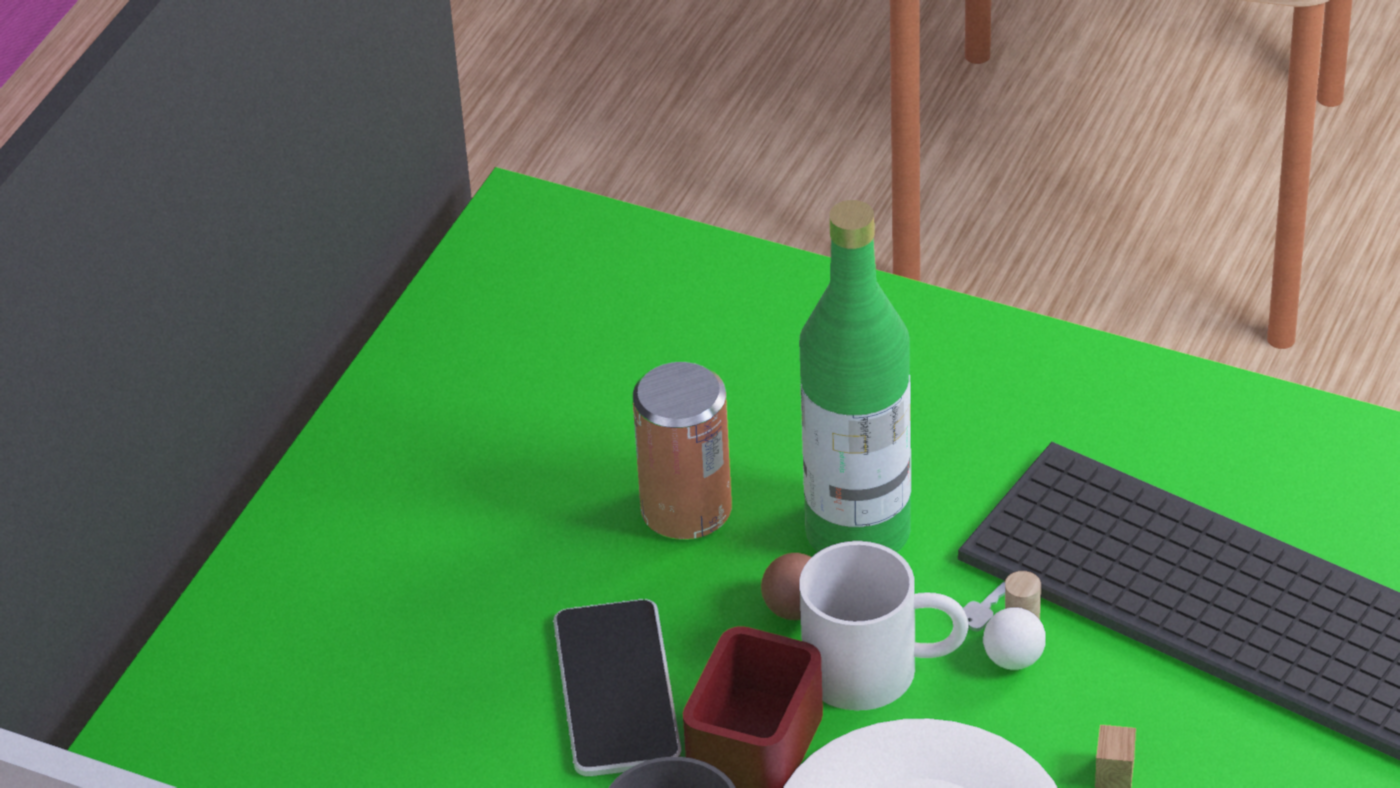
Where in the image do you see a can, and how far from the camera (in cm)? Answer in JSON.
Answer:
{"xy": [682, 450], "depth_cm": 276.8}

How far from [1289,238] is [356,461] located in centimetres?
123.0

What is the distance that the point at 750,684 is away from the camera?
2724 mm

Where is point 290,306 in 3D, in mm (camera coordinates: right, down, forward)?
(-306, -65, 2936)

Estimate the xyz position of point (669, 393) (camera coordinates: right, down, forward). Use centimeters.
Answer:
(-2.1, 0.0, 277.1)

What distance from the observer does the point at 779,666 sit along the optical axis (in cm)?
269.9

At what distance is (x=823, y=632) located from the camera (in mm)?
2670

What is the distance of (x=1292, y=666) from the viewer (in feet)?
8.881

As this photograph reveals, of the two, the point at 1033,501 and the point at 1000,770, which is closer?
the point at 1000,770

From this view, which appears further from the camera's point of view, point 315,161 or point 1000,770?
point 315,161

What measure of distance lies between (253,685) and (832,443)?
1.441ft

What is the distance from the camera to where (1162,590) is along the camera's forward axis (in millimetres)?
2759

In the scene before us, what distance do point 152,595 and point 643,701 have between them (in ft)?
1.272

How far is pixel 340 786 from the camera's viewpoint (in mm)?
2684

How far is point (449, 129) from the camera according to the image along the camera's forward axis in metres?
3.121

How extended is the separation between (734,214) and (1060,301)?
1.180ft

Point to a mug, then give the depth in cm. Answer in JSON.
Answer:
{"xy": [868, 623], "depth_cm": 265.4}

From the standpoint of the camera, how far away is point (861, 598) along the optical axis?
2744 millimetres
